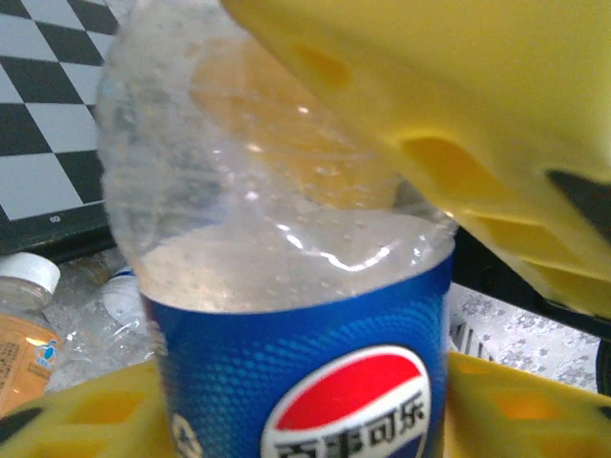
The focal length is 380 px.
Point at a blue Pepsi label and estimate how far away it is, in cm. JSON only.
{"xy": [305, 372], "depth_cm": 4.8}
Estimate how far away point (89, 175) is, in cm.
24.9
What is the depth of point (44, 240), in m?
0.21
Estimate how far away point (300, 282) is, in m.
0.05
